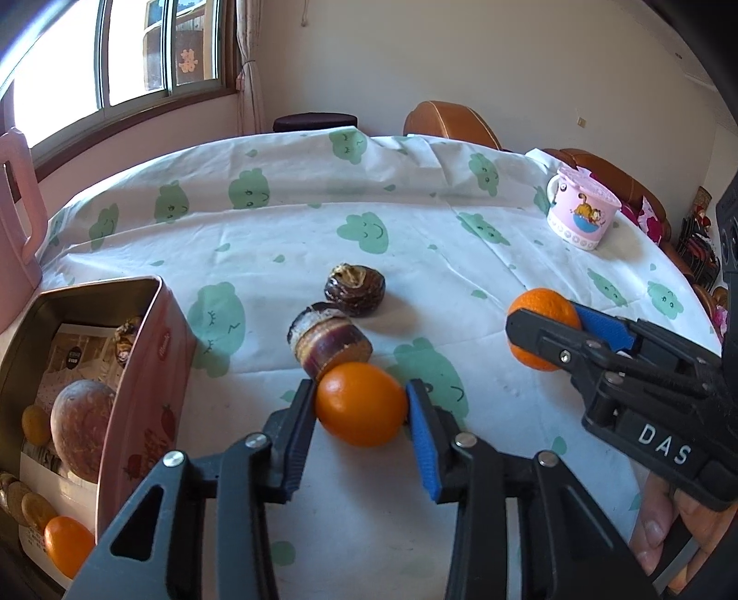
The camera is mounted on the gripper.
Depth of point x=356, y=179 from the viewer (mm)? 276 mm
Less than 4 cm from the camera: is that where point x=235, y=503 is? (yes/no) no
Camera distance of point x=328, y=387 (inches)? 4 in
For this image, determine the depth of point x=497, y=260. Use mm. 228 mm
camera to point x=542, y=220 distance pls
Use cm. 32 cm
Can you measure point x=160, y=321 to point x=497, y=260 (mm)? 253 mm
